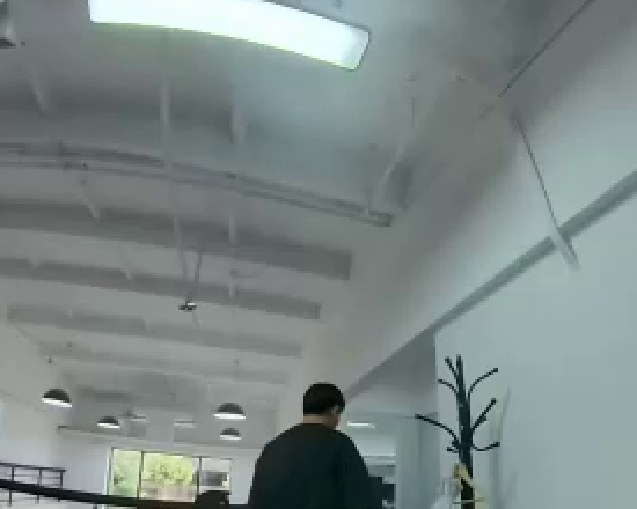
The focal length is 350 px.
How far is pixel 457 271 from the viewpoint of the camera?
1905mm

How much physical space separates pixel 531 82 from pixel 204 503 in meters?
2.855

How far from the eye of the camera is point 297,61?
2.239m

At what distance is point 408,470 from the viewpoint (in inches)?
180.06

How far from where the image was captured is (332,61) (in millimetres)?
1615

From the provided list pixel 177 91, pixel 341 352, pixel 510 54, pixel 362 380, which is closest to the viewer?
pixel 510 54

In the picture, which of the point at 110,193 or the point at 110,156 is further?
the point at 110,193

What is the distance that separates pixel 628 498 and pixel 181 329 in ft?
19.080

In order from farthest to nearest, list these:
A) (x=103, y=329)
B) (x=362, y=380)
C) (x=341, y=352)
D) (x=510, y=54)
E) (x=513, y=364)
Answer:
(x=103, y=329) → (x=341, y=352) → (x=362, y=380) → (x=510, y=54) → (x=513, y=364)

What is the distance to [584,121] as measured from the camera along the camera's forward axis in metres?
1.242

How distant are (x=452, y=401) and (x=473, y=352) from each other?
0.993 ft

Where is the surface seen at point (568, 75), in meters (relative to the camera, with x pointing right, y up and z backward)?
(1.082, 0.916, -1.396)

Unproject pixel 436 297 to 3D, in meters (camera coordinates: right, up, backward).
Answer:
(0.714, -0.240, -2.059)

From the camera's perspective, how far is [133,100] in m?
2.531

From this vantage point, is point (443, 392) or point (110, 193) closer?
point (443, 392)

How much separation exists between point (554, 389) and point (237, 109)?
252.6 cm

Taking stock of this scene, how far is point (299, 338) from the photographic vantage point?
18.989 ft

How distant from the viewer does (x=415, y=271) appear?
2445 mm

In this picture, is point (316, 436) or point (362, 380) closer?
point (316, 436)

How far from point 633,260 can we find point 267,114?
94.20 inches

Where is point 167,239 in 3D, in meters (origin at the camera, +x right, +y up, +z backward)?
(-1.632, 0.213, -3.894)

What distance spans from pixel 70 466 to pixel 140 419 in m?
1.513

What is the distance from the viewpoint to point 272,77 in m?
2.351
